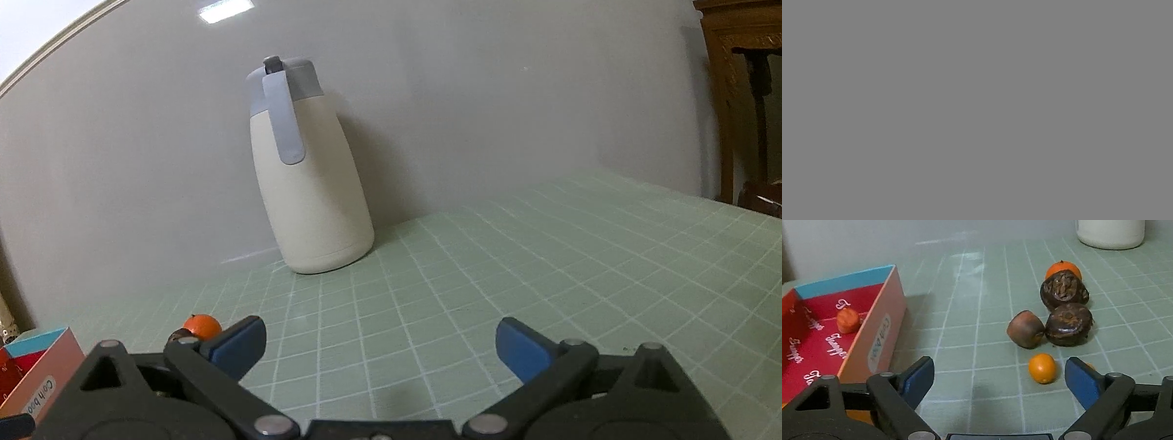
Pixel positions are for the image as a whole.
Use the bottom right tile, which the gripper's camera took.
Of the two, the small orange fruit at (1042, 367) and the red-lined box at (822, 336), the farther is the red-lined box.
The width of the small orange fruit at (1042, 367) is 21 mm.
